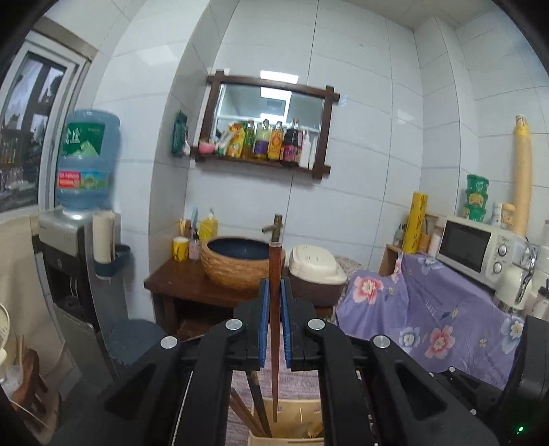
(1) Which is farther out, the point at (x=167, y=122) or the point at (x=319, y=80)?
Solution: The point at (x=319, y=80)
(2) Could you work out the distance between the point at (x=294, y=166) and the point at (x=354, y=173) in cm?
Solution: 38.6 centimeters
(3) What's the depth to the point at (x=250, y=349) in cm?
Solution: 7.0 centimeters
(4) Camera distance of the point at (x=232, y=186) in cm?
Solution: 113.2 centimeters
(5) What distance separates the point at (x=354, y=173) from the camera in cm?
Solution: 115.0 centimeters
